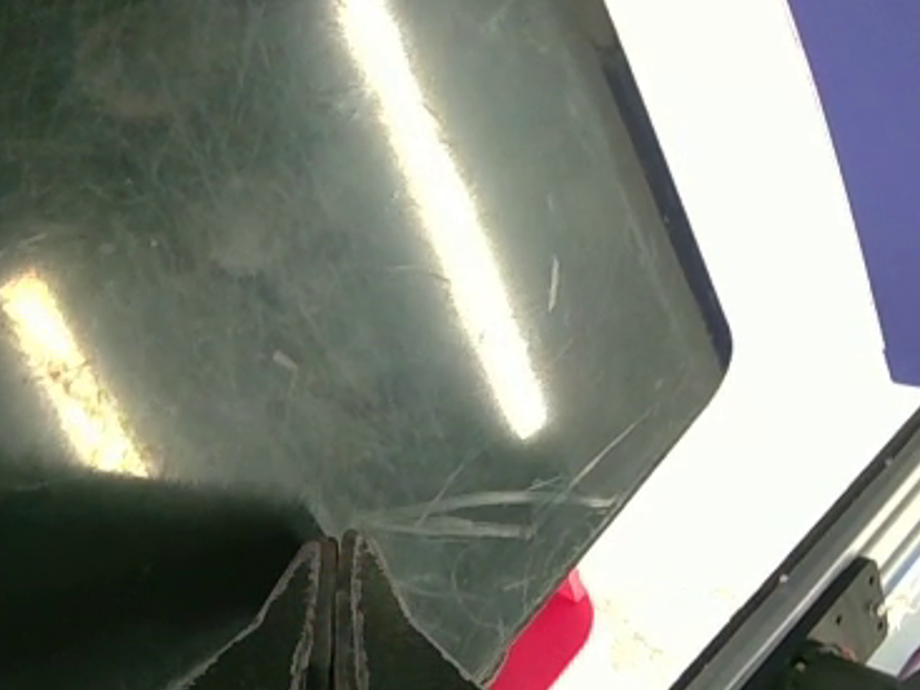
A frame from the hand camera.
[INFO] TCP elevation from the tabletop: 19 centimetres
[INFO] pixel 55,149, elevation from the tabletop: 17 centimetres
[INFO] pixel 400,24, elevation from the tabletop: 17 centimetres
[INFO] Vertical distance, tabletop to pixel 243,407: 18 centimetres
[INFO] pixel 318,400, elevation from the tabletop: 18 centimetres
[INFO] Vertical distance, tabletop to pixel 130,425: 18 centimetres
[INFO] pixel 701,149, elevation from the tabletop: 0 centimetres
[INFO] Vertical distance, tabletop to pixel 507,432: 18 centimetres
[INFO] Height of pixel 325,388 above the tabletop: 18 centimetres
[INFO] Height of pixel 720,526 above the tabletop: 0 centimetres
